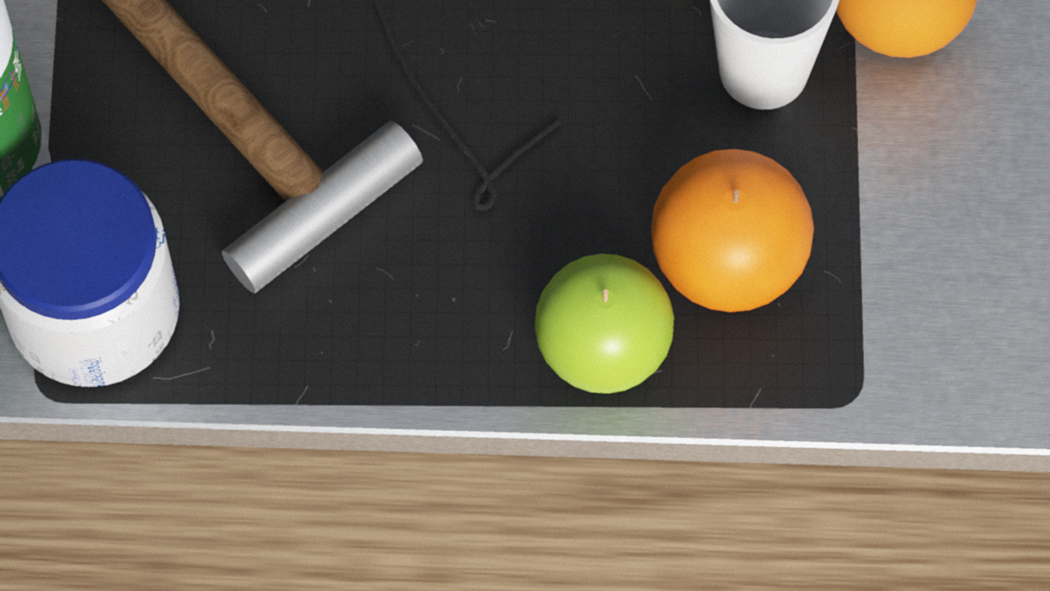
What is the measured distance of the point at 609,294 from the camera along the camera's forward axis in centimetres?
181.5

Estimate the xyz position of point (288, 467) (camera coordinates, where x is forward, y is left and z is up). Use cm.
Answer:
(253.2, 16.1, -11.7)

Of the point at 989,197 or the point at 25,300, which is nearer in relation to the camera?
the point at 25,300

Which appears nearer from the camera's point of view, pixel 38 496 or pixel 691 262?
pixel 691 262

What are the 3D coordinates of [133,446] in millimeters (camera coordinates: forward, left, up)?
(2538, 267, -103)

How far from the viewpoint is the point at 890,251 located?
1.892m

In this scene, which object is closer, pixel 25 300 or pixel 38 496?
pixel 25 300

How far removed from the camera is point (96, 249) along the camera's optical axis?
5.860 feet

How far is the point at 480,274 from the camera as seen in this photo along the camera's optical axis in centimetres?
188.8

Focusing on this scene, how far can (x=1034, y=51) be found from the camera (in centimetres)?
193.4

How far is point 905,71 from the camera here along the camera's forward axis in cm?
193.0

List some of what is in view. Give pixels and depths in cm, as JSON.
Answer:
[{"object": "hammer", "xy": [270, 149], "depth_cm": 188.7}]

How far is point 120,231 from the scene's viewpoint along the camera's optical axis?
1.790 m

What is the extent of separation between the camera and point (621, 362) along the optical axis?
1.816 meters

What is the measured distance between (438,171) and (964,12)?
0.280 meters

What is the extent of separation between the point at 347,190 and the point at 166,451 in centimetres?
69.5

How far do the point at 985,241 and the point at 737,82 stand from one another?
0.493 feet

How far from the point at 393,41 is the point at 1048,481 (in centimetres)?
77.3
